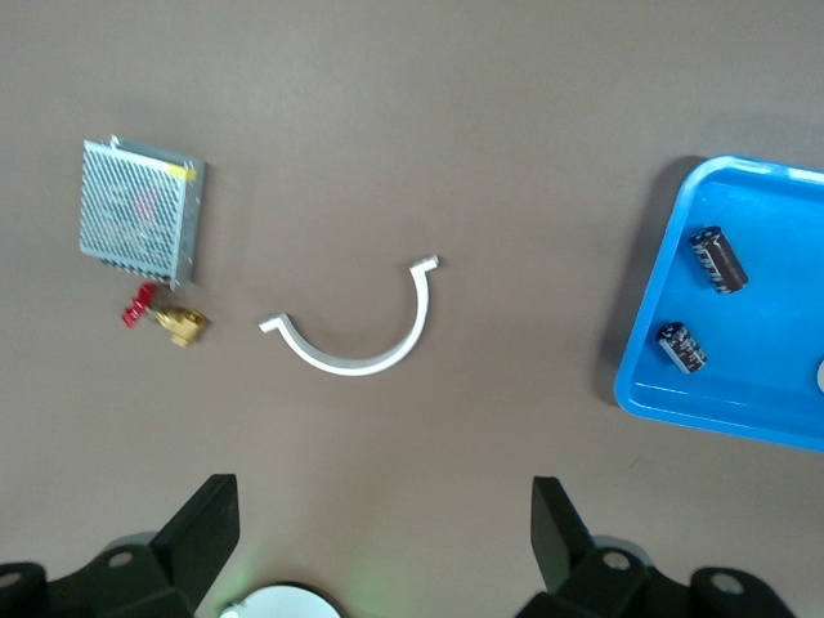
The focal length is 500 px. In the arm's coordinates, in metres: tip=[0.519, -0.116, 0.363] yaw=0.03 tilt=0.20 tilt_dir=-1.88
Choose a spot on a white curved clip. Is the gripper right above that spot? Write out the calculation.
White curved clip: at (354, 367)
Where the gripper would land: (429, 278)
Offset right in the picture ≈ -0.081 m
Offset up in the picture ≈ -0.095 m
Picture right, in the arm's axes = (cos(yaw), sin(yaw)) = (cos(0.03), sin(0.03)) = (1.000, 0.030)
Picture up, in the arm's axes = (-sin(yaw), cos(yaw)) = (-0.030, 1.000)
Move = offset right × picture right + offset up × picture up = -0.081 × (1.000, 0.030) + (-0.095) × (-0.030, 1.000) = (-0.078, -0.097) m
Target = tip + move = (0.519, -0.116) + (-0.078, -0.097) = (0.441, -0.213) m
Distance to move = √((-0.078)² + (-0.097)²) = 0.124 m
Lined up (within 0.02 m)? 0.124 ≥ 0.02, so no
